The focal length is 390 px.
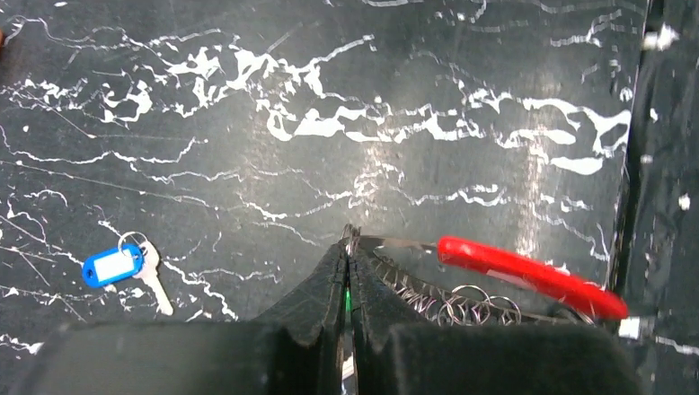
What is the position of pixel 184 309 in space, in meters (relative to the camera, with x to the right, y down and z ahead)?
(-0.108, 0.074, 0.253)

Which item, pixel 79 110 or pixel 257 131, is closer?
pixel 257 131

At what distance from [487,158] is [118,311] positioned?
0.861 ft

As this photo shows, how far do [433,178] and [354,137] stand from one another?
0.182ft

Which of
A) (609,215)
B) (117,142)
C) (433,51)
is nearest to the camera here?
(609,215)

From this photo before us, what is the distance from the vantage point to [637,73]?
0.721 feet

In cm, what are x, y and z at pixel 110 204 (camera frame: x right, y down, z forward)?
(-17.0, 0.5, 27.5)

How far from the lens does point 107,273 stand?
264 millimetres

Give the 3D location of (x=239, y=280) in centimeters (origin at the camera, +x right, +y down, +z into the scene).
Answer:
(-7.1, 5.3, 24.9)

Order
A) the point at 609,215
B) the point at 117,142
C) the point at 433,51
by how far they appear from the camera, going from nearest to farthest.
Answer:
the point at 609,215, the point at 433,51, the point at 117,142

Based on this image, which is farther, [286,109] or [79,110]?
[79,110]

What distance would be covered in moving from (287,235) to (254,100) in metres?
0.094

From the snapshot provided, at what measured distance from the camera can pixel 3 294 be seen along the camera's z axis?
28.3 centimetres

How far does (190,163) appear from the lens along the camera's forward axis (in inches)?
10.51

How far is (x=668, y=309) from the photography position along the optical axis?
202 millimetres

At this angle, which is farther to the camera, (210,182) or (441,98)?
(210,182)

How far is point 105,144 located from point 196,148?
0.074 m

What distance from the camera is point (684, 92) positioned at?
21.6 centimetres

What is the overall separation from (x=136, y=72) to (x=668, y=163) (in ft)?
1.145

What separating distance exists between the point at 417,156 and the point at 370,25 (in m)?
0.093

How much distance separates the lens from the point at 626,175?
0.215 m

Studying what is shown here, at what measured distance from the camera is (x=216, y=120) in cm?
26.8

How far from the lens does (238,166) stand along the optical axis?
0.260 meters
